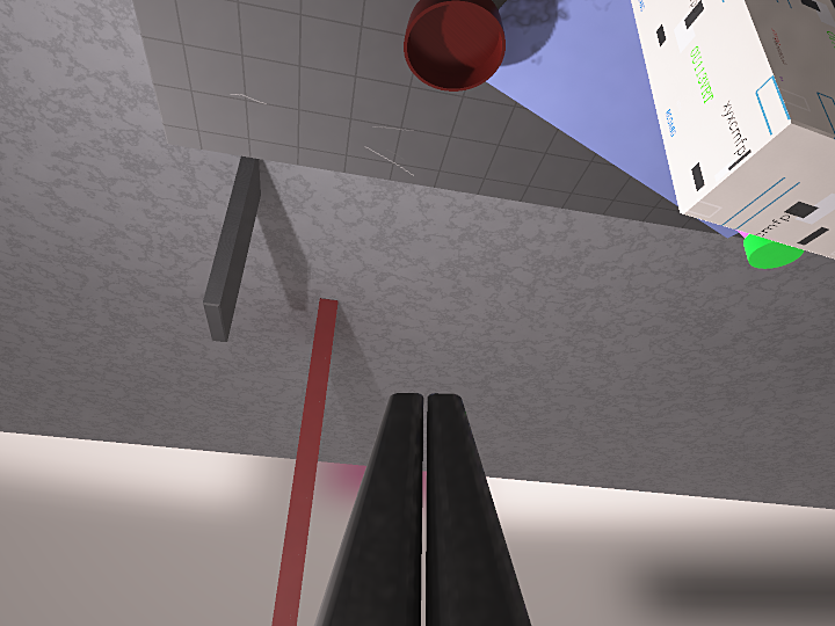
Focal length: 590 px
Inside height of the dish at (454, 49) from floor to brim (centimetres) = 1.6
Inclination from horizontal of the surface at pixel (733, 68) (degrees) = 90
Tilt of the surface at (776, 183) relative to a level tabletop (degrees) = 0
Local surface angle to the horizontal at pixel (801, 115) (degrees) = 90
